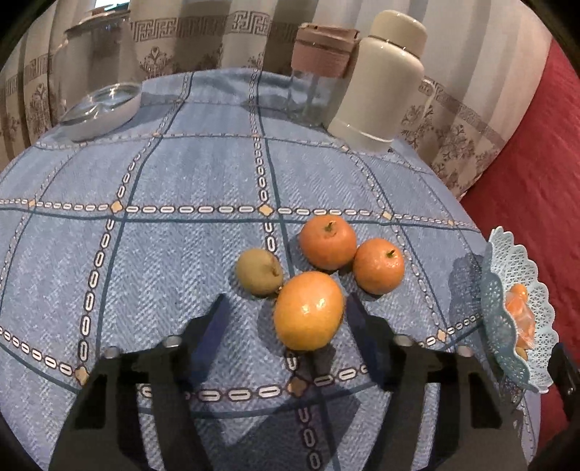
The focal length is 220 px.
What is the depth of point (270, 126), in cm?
28.3
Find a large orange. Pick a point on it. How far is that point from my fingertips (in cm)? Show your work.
Where the fingertips would meet: at (287, 296), depth ≈ 13.1 cm
Large orange: at (309, 309), depth ≈ 10.2 cm
Forward = object depth − fingertip depth = 10.2 − 13.1 = -2.9 cm
Right of the fingertips ≈ 1.0 cm
Down from the fingertips ≈ -0.1 cm
Distance = √(forward² + right² + down²) = √((-2.9)² + 1.0² + (-0.1)²) = 3.1 cm
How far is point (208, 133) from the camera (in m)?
0.236
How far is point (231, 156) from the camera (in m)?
0.212
